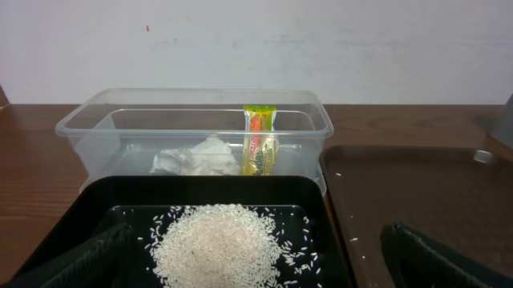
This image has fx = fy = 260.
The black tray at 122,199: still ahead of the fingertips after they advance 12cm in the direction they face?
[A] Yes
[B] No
A
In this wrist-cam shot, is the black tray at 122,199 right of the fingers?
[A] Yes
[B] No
B
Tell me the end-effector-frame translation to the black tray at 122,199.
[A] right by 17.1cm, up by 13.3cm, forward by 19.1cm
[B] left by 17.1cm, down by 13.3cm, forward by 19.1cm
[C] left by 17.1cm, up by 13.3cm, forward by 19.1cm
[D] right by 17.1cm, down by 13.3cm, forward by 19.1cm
B
